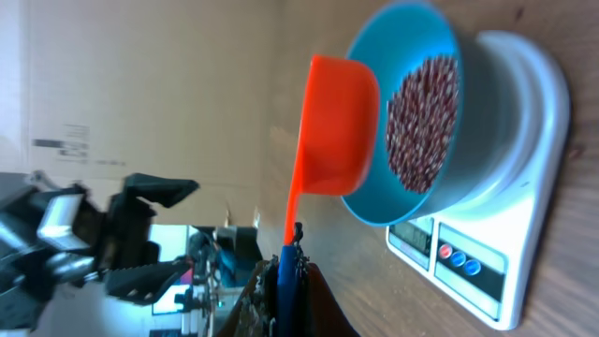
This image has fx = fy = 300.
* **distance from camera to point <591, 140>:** 19.0 cm.
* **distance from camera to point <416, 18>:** 22.4 cm.
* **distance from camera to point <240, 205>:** 106.0 cm.
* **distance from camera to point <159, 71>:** 85.9 cm.
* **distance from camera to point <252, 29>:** 89.6 cm.
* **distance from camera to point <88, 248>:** 30.7 cm.
